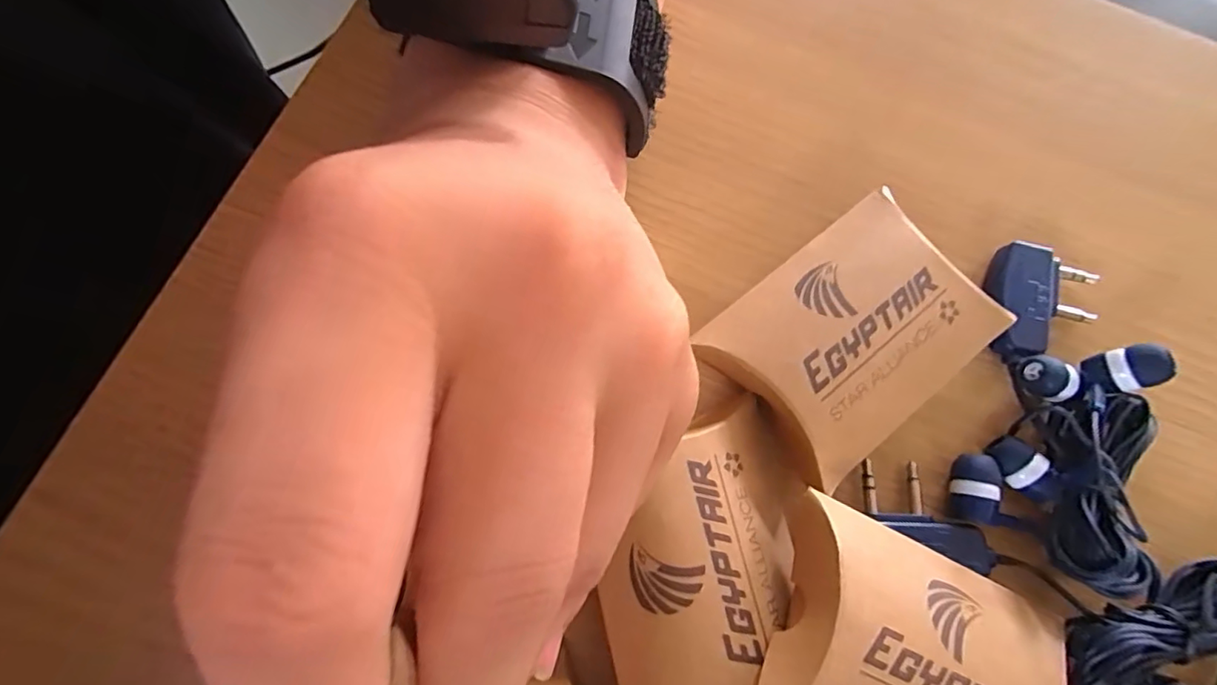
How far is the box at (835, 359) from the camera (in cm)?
16.1
